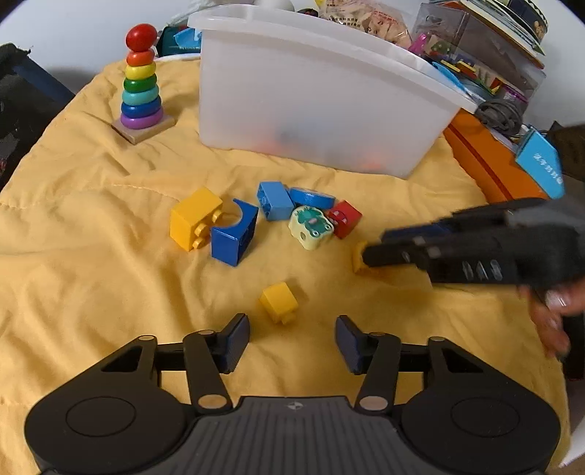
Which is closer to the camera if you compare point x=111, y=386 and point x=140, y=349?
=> Point x=111, y=386 is nearer the lens.
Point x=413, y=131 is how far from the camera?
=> Approximately 0.223 meters.
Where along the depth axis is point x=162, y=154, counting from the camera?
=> About 0.224 meters.
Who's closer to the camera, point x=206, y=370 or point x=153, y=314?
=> Point x=206, y=370, I think.
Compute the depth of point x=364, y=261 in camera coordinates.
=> Around 0.189 meters.
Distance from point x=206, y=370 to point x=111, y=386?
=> approx 0.030 meters
